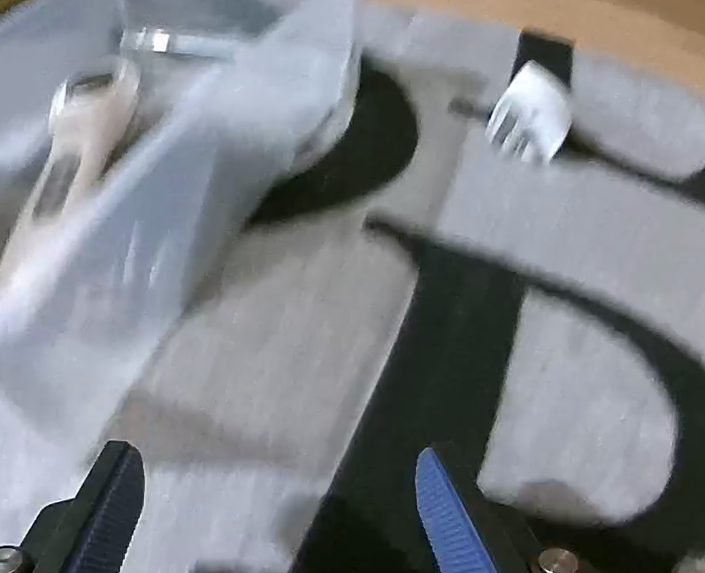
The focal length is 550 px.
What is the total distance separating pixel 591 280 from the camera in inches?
8.52

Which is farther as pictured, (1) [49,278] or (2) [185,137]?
(2) [185,137]

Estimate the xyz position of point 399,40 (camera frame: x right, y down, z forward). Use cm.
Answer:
(3.6, -16.7, 34.6)

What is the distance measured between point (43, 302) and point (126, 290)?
40mm

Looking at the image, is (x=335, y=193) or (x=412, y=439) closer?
(x=412, y=439)

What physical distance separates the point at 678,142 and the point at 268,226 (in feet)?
0.855

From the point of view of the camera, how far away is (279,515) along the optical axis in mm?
147

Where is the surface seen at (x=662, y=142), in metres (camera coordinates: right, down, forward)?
(0.195, -0.091, 0.293)

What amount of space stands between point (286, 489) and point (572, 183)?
20.3 cm

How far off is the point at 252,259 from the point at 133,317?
0.063 m

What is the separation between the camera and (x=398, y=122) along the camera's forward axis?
281 millimetres

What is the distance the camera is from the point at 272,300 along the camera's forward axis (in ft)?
0.653

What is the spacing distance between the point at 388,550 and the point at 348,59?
0.801 ft

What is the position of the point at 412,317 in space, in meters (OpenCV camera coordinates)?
(0.022, 0.011, 0.198)

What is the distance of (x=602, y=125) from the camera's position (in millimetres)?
298

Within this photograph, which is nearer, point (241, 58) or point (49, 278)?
point (49, 278)

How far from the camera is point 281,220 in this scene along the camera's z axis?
0.229 metres

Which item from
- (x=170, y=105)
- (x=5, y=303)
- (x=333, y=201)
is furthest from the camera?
(x=170, y=105)

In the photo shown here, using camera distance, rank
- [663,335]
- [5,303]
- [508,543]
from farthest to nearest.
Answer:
[663,335] > [5,303] > [508,543]

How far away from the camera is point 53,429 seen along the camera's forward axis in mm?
133

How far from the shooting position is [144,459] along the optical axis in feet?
0.508

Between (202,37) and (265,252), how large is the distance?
0.174 m

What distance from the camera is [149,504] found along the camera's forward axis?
5.71 inches
